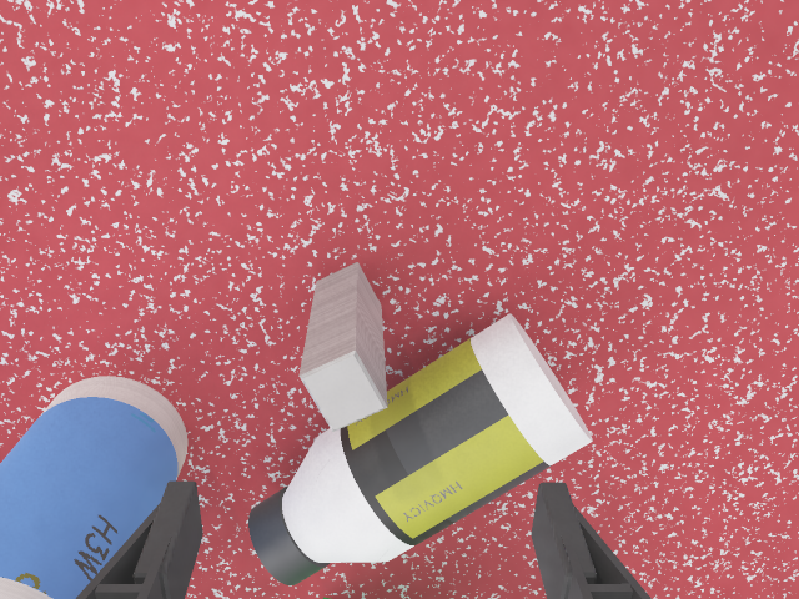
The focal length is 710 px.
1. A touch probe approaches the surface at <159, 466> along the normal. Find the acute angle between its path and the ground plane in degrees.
0 deg
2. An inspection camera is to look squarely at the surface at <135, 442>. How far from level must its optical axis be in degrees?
0 deg
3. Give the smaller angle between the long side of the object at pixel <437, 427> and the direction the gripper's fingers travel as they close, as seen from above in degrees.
36 deg
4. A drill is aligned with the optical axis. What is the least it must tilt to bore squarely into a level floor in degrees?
21 deg
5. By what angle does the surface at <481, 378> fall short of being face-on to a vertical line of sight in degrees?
56 deg
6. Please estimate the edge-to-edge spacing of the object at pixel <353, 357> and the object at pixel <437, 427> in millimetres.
20mm
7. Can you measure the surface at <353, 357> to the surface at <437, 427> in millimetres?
52mm
